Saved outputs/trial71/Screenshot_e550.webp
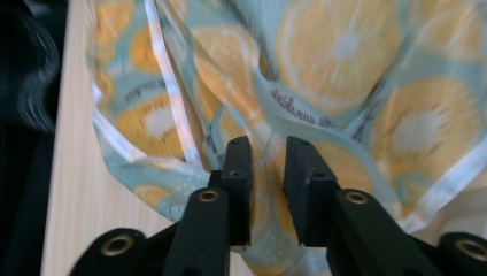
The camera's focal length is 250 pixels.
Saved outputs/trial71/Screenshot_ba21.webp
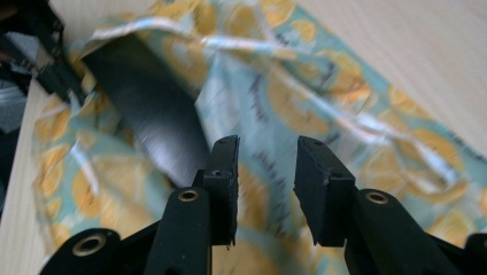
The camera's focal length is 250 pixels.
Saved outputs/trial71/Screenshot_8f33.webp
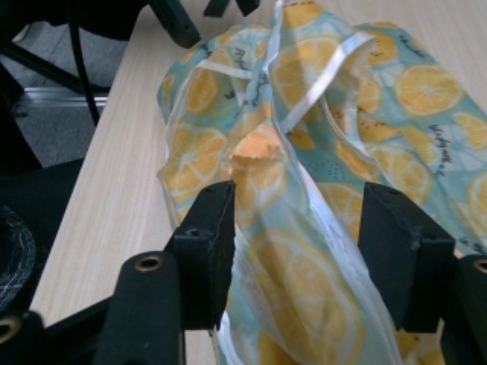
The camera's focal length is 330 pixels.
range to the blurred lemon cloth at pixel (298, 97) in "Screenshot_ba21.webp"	0.21 metres
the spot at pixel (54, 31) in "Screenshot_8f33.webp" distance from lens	1.50 metres
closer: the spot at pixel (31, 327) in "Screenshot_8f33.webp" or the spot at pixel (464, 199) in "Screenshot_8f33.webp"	the spot at pixel (31, 327) in "Screenshot_8f33.webp"
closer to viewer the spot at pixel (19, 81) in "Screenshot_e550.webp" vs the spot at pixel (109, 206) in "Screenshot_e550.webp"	the spot at pixel (109, 206) in "Screenshot_e550.webp"
